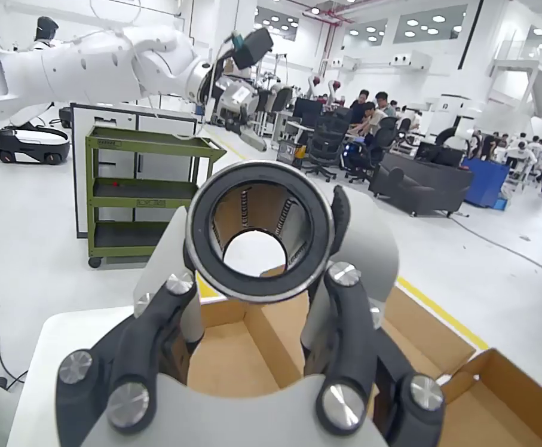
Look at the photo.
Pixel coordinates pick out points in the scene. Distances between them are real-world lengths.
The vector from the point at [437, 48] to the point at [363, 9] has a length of 1.99 m.
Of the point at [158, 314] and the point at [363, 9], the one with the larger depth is the point at [363, 9].
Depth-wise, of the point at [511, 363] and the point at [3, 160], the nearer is the point at [511, 363].
